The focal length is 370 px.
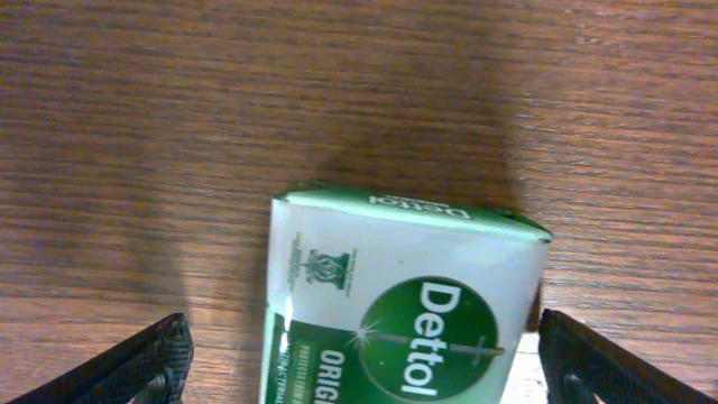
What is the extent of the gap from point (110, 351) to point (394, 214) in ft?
0.205

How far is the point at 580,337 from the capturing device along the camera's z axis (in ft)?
0.255

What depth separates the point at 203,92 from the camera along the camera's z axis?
92 millimetres

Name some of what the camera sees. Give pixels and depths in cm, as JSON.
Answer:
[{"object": "green soap packet", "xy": [405, 303], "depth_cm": 7.1}]

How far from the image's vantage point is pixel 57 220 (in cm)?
10.0

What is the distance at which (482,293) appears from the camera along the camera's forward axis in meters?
0.071

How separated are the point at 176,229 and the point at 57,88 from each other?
0.152ft

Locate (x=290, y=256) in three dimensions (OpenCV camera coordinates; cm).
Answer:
(-1.3, 1.1, 7.1)

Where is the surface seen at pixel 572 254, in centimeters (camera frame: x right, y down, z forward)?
(5.9, 1.5, 9.8)

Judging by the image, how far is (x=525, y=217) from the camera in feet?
0.316

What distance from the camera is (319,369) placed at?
7.5 cm

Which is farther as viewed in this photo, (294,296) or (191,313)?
(191,313)

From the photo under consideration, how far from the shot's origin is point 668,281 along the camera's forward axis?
0.099 m

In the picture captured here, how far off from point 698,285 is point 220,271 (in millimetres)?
132

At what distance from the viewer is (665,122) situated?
0.091m

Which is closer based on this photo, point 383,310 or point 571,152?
point 383,310

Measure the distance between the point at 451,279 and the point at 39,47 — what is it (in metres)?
0.114

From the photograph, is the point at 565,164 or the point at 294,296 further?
the point at 565,164
